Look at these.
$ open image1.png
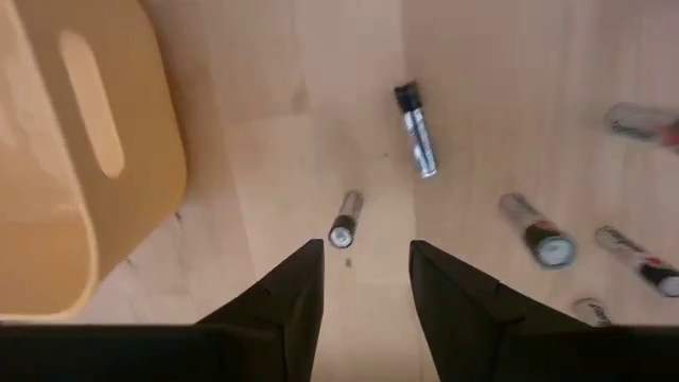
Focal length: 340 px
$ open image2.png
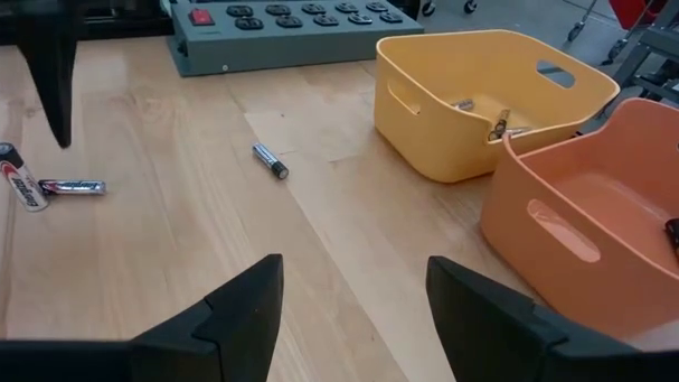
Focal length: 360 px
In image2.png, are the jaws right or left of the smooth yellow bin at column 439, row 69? left
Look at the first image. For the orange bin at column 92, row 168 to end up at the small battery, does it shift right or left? right
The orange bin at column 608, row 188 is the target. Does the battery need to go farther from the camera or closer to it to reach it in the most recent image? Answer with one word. farther
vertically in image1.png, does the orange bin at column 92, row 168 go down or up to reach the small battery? down
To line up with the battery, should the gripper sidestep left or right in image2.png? left
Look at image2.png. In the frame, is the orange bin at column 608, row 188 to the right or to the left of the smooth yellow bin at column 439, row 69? right
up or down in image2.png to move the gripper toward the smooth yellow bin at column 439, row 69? up
